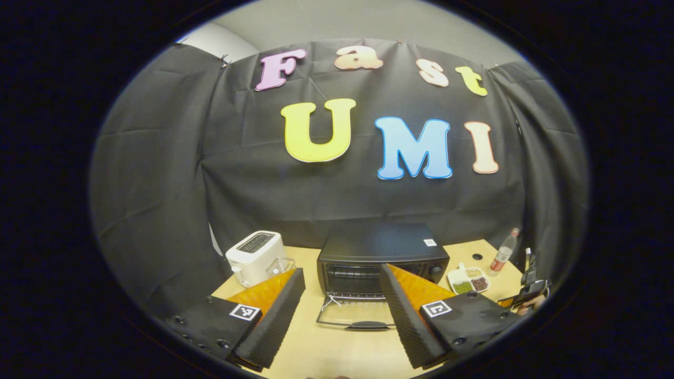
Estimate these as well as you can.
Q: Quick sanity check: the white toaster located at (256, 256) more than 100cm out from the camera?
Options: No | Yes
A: No
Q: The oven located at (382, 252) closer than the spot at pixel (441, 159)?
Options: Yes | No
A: Yes
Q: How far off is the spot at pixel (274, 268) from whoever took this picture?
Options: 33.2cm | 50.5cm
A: 50.5cm
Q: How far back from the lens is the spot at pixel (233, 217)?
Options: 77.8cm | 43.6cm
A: 77.8cm
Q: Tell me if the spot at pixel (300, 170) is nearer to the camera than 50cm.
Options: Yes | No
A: No
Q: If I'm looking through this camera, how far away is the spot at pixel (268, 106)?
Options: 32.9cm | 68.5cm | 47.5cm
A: 68.5cm
